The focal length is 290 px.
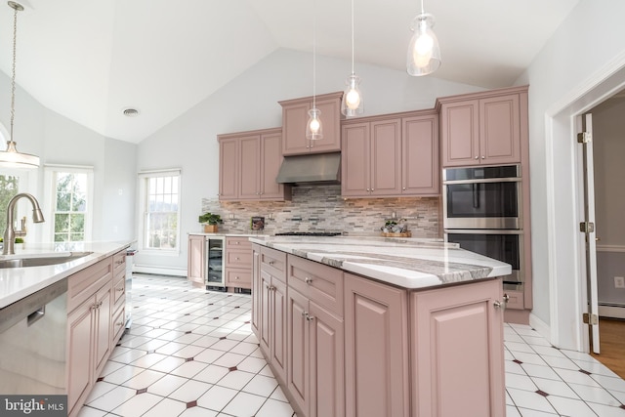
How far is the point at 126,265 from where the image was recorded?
2637 millimetres

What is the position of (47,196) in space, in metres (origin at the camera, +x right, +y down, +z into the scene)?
(-4.45, -0.20, 4.80)

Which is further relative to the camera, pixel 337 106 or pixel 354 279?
pixel 337 106

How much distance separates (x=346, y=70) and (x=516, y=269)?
3.49m

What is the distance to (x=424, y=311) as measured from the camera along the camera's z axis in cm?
88

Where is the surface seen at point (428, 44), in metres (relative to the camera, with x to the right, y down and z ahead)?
(0.60, -0.85, 1.48)

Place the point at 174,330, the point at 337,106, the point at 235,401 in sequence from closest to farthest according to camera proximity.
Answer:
the point at 235,401 < the point at 174,330 < the point at 337,106

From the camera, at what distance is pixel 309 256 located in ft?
4.42

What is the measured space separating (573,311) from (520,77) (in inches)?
96.1

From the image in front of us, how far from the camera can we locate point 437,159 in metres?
3.47

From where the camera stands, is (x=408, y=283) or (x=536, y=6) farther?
(x=536, y=6)

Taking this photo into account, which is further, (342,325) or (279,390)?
(279,390)

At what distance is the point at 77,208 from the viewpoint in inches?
201

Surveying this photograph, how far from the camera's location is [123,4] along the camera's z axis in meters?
3.27

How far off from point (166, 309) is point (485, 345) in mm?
3523

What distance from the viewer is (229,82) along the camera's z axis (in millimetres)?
5184

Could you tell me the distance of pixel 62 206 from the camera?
4.99 m

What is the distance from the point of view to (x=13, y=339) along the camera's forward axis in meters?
0.97

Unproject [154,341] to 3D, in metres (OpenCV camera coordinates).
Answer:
(-1.41, 1.19, 2.57)

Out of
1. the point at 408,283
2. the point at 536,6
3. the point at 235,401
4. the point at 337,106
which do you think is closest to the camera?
the point at 408,283

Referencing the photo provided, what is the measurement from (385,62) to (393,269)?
386 cm

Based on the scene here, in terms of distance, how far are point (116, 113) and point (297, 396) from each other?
5.31 metres

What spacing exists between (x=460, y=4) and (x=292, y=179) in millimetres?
2536
